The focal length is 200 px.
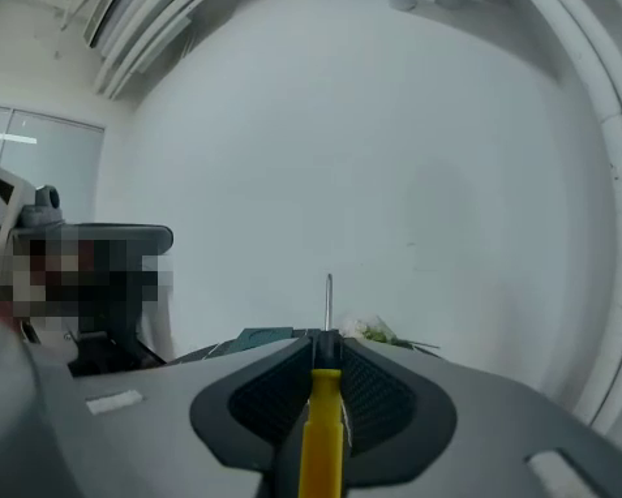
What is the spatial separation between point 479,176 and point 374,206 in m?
0.311

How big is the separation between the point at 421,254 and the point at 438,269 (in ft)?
0.208

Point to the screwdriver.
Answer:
(320,451)

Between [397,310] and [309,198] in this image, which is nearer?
[397,310]

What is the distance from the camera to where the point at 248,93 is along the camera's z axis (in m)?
0.725

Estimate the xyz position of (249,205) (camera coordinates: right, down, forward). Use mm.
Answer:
(-237, -167, 743)

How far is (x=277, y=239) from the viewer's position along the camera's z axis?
0.698 meters

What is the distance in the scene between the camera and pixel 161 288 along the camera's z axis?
44.80 inches

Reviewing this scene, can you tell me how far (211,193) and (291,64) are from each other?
644 millimetres

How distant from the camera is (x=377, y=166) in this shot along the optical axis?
530 mm

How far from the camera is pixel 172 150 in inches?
39.23

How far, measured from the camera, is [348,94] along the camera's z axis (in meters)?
0.544

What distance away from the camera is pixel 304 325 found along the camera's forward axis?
677 mm

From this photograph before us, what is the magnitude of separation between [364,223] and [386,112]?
35.4 centimetres

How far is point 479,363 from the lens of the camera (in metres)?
0.426

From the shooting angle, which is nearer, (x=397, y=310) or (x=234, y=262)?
(x=397, y=310)

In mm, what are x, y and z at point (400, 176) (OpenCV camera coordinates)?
(252, -207, 504)

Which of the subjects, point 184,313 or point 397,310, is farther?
point 184,313
